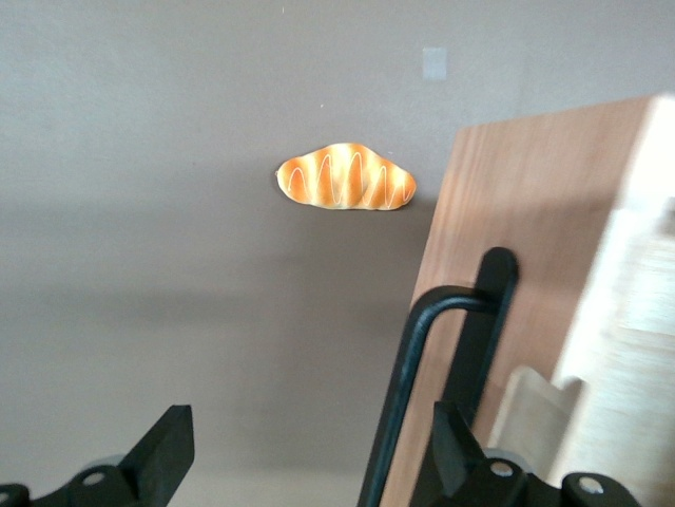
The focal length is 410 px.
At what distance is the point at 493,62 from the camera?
0.40 m

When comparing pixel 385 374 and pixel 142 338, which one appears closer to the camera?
pixel 142 338

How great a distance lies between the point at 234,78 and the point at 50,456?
1.457 ft

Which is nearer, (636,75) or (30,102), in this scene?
(30,102)

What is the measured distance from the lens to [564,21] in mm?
403

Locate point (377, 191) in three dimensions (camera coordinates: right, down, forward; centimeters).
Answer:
(3.4, -6.4, 38.7)

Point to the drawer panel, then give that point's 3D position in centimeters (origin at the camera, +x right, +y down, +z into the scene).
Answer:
(527, 211), at (7.3, -1.9, 16.0)

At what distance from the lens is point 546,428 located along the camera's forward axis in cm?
14.0

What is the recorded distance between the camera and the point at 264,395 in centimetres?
45.7

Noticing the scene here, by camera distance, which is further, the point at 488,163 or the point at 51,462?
the point at 51,462

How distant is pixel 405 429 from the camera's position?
0.23 metres

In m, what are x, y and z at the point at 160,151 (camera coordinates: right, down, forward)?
(-0.170, -0.102, 0.384)

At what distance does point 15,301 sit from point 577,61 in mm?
611

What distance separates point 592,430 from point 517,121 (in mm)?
209

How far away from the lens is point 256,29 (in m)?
0.37

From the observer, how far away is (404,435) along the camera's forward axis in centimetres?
23.0

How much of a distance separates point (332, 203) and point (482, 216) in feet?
0.69

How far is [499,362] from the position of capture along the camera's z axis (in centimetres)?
16.2

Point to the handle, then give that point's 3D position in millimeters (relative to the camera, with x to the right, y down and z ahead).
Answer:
(404, 375), at (27, 49, 175)
